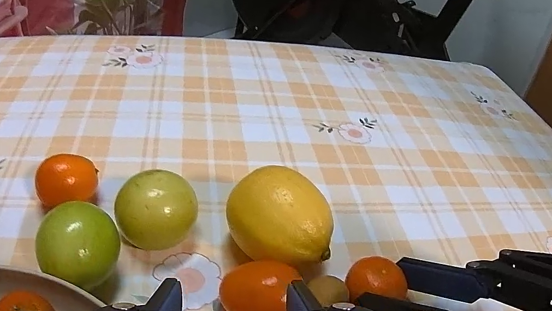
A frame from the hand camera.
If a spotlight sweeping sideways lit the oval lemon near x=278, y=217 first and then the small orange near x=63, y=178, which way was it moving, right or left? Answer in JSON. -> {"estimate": "left"}
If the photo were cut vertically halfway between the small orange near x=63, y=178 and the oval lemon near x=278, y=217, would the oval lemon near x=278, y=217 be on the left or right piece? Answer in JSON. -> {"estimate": "right"}
